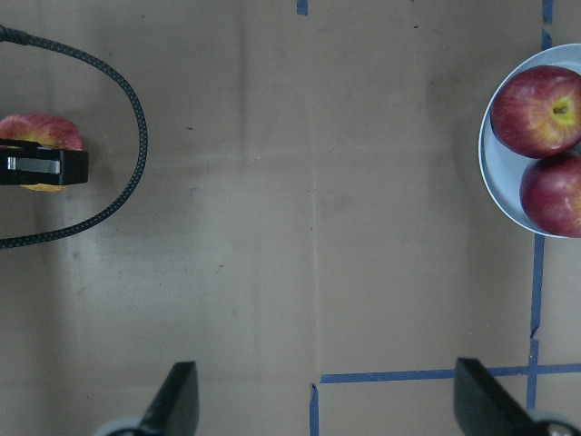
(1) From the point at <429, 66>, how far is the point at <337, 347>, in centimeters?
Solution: 29.9 centimeters
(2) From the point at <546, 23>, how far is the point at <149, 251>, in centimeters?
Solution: 45.0 centimeters
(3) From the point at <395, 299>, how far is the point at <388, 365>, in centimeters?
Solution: 7.3 centimeters
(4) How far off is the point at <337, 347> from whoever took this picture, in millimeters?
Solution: 443 millimeters
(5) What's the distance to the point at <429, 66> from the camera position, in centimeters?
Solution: 40.6 centimeters
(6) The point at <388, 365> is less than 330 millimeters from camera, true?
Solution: no
